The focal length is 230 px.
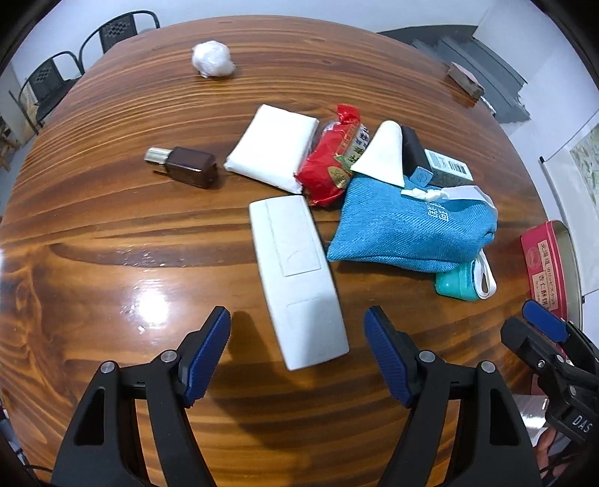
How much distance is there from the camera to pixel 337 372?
0.128 m

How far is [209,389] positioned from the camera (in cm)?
11.4

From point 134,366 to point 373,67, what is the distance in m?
0.441

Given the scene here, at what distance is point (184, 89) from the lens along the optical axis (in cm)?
19.3

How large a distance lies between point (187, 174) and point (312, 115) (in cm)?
13.3

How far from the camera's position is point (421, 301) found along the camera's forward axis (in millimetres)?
152

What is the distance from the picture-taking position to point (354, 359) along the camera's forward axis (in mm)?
132

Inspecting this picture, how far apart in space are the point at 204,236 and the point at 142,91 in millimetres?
235

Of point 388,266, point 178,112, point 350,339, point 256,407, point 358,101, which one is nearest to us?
point 256,407

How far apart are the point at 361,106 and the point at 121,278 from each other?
0.932ft

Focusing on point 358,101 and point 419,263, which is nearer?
point 419,263

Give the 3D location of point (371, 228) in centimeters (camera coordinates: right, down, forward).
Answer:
(4.1, -1.2, 12.0)

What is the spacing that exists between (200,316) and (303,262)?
7.0cm

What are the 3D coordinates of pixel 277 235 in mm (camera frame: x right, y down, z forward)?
(-10, -8, 132)

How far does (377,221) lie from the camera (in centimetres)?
12.0

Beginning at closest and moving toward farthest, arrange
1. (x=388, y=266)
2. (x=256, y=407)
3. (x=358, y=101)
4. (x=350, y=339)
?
1. (x=256, y=407)
2. (x=350, y=339)
3. (x=388, y=266)
4. (x=358, y=101)

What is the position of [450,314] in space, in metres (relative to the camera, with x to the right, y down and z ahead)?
(0.127, 0.053, 0.152)

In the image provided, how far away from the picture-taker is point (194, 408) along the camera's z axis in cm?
10.7

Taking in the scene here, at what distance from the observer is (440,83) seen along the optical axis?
32.1 centimetres

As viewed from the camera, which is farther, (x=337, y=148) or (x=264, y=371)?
(x=337, y=148)

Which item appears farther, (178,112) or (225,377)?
(178,112)

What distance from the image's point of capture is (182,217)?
14.6 cm

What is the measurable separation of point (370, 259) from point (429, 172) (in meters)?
0.095
